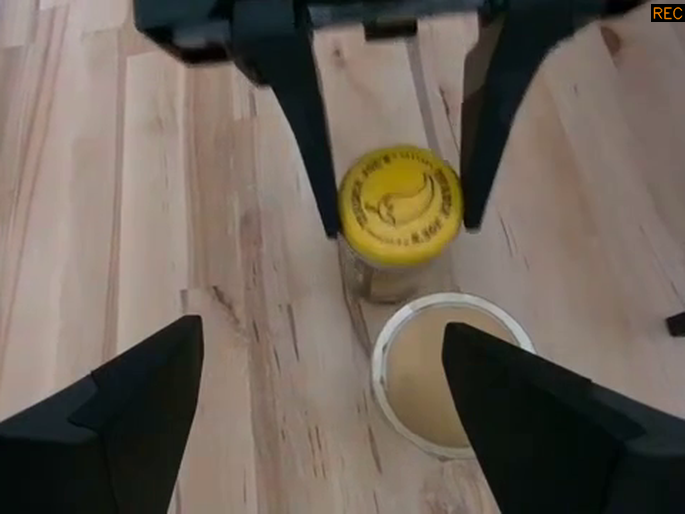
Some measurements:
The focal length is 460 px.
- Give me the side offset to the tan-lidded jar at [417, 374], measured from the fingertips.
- Right: 1.5 inches
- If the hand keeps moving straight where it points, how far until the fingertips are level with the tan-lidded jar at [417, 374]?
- Approximately 1.8 inches
